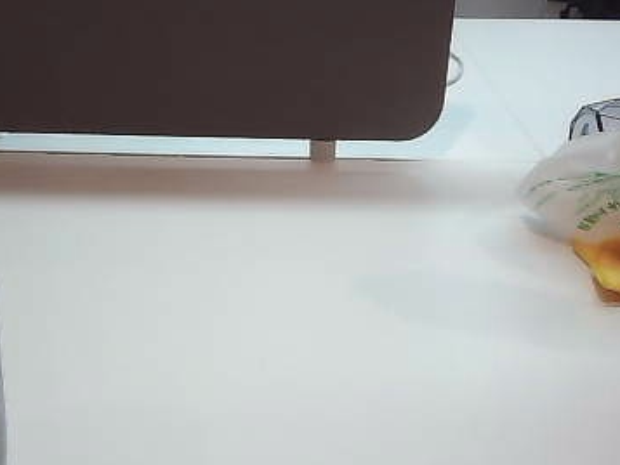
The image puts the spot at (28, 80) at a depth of 64.8 cm.
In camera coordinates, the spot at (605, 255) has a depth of 51.7 cm.
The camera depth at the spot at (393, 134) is 66.5 cm.
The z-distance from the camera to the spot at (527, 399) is 39.1 cm.
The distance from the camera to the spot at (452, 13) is 61.7 cm.
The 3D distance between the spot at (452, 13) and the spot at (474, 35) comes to 68.6 cm.
